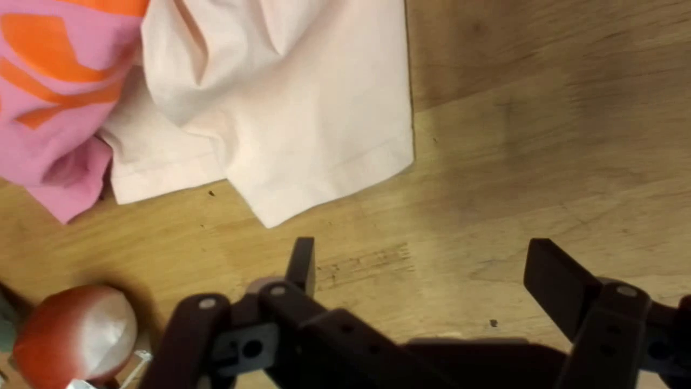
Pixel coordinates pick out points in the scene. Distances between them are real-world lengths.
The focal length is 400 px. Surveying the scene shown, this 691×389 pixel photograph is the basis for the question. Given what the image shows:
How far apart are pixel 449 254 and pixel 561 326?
12.4cm

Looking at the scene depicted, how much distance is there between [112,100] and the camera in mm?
222

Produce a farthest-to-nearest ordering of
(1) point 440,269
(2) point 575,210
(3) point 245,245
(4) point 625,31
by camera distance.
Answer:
(3) point 245,245 → (1) point 440,269 → (2) point 575,210 → (4) point 625,31

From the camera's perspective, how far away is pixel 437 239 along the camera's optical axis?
0.256 m

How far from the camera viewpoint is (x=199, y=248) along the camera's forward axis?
0.298 metres

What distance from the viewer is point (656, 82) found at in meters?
0.202

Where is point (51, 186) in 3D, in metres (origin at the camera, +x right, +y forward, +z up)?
(-0.191, 0.256, 0.007)

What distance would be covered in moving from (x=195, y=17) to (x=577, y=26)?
0.185 metres

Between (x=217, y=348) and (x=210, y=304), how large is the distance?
12 millimetres

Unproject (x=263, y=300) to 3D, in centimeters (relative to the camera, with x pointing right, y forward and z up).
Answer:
(-2.4, 11.1, -2.9)

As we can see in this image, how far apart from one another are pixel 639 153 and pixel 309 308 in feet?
0.681

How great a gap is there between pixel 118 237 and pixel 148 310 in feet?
0.224

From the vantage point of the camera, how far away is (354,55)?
0.215 metres

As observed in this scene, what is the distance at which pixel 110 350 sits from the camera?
11.27 inches

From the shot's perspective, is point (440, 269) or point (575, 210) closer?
point (575, 210)

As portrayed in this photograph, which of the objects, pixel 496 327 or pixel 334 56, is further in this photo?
pixel 496 327

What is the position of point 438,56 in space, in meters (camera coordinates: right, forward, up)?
(0.050, 0.218, 0.077)

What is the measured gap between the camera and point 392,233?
0.261m

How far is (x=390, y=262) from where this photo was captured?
0.883ft

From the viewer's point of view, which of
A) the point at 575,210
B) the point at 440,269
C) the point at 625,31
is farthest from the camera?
the point at 440,269

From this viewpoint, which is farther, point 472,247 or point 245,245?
point 245,245

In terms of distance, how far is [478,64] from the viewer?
0.706 feet

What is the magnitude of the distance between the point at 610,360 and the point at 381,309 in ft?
0.691
